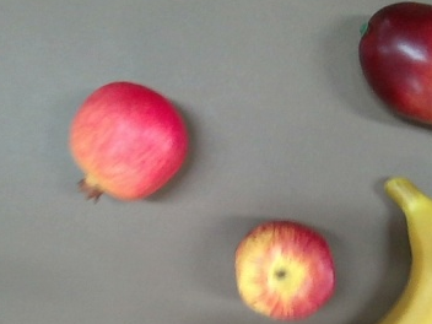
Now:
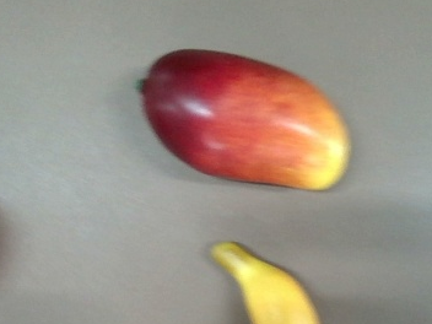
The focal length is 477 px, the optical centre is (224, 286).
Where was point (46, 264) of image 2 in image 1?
[237, 178]
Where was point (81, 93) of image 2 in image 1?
[295, 32]
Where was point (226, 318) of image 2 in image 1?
[383, 245]
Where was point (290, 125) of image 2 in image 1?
out of view
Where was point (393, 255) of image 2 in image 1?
out of view
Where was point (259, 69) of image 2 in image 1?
out of view
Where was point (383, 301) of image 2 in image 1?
out of view
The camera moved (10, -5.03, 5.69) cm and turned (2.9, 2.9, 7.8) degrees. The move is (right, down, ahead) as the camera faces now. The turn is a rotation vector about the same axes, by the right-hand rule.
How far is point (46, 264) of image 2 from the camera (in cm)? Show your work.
Same point in image 1: (237, 178)
Lens distortion: small
With the camera's turn undone = (237, 178) rotated by (-2.9, -2.9, -7.8) degrees = (200, 204)
Parallax in x = 200 - 46 = 154 px
Pixels from centre = 200 - 224 = -24 px
Depth = (focal length * move right - pixels from centre * move ahead) / parallax = (477 * 10 - (-24) * 5.69) / 154 = (4770 - (-136.56)) / 154 = 4906.56 / 154 = 31.9 cm
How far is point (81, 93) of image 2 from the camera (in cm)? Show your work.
Same point in image 1: (295, 32)
Lens distortion: small
With the camera's turn undone = (295, 32) rotated by (-2.9, -2.9, -7.8) degrees = (237, 58)
Parallax in x = 237 - 81 = 156 px
Pixels from centre = 237 - 224 = 13 px
Depth = (focal length * move right - pixels from centre * move ahead) / parallax = (477 * 10 - 13 * 5.69) / 156 = (4770 - 73.97) / 156 = 4696.03 / 156 = 30.1 cm
